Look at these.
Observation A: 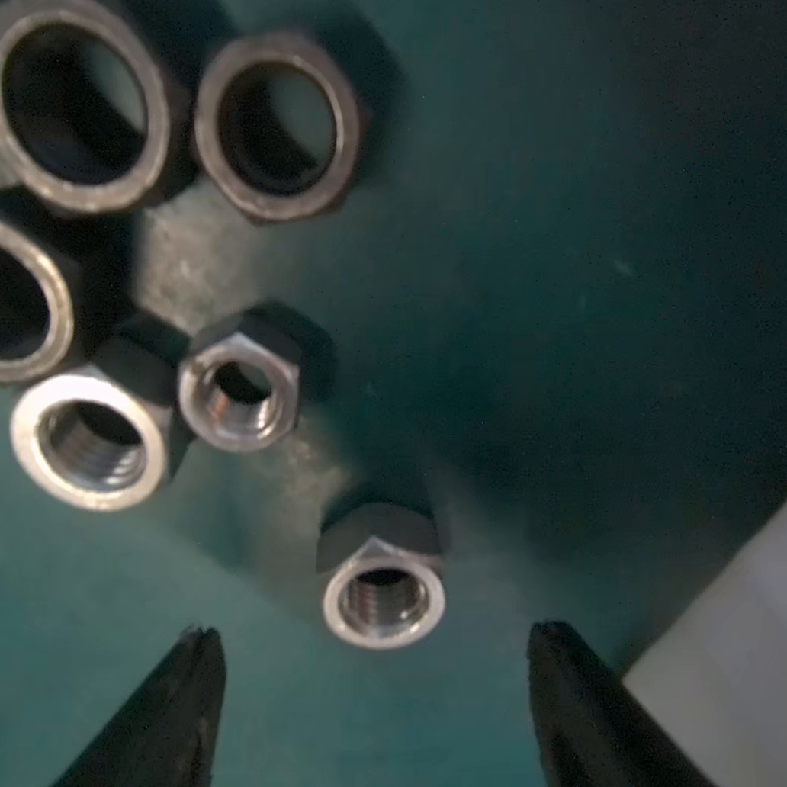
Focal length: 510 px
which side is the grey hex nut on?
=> left
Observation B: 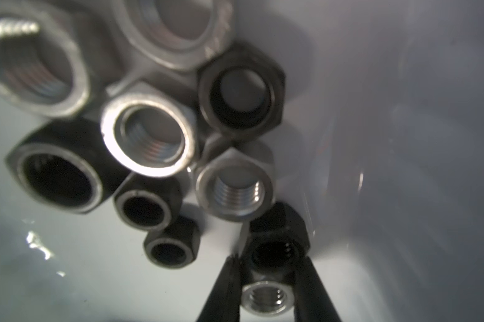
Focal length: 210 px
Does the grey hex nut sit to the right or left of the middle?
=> left
